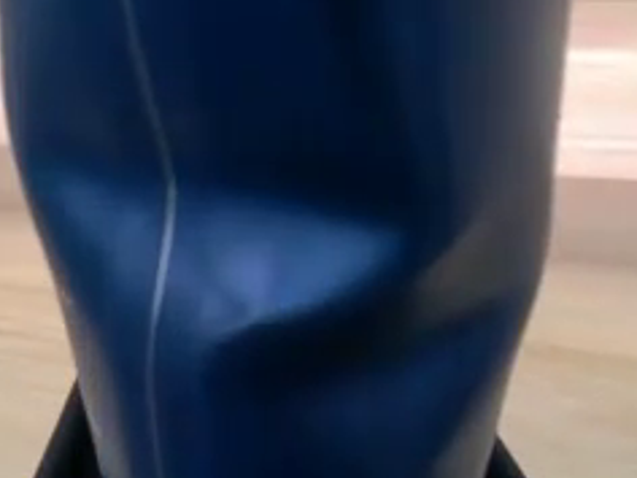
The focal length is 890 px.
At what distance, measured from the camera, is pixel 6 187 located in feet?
1.892

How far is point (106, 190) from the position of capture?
5.1cm

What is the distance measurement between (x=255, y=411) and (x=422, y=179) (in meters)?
0.016

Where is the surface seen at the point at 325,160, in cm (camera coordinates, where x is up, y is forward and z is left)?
(0.4, 4.8, 0.0)

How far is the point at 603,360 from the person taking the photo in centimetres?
35.2

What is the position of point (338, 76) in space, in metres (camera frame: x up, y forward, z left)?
(0.008, 0.046, -0.001)

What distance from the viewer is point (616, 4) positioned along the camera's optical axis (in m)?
0.498

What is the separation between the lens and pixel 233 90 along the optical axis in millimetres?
46

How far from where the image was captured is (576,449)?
11.93 inches

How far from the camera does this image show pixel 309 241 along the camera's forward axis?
0.161 ft

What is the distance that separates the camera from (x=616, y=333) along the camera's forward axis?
1.208ft

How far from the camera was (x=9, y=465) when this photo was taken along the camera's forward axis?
0.972ft

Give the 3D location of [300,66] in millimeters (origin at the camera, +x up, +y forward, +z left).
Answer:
(8, 46, 1)

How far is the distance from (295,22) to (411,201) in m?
0.011
